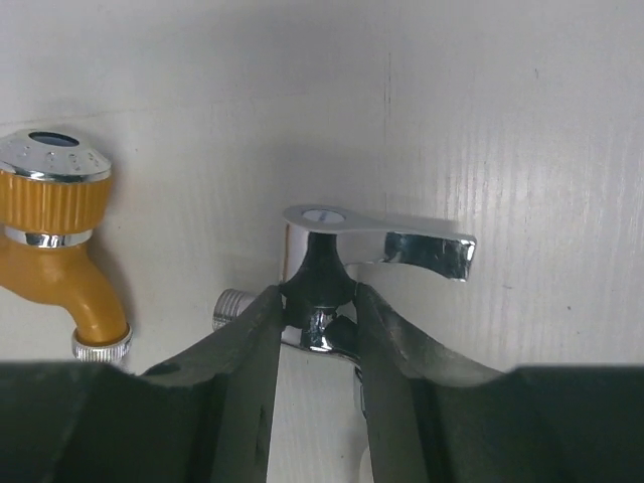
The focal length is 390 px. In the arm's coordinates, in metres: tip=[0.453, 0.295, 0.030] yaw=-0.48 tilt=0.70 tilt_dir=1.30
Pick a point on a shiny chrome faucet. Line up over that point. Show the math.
Shiny chrome faucet: at (327, 238)
Where the gripper would land: (319, 292)
Gap right in the picture: about 0.004 m
Gap up in the picture: about 0.022 m
Picture right, in the arm's axes = (cos(yaw), sin(yaw)) = (cos(-0.48), sin(-0.48)) = (0.887, -0.462)
Picture up, in the arm's axes = (-sin(yaw), cos(yaw)) = (0.462, 0.887)
Move = gap right * picture right + gap up * picture up = 0.004 * (0.887, -0.462) + 0.022 * (0.462, 0.887) = (0.014, 0.018) m
New position = tip + move = (0.453, 0.295) + (0.014, 0.018) = (0.467, 0.313) m
Distance to move = sqrt(0.014^2 + 0.018^2) = 0.023 m
Already lined up (within 0.02 m)? 0.023 >= 0.02, so no
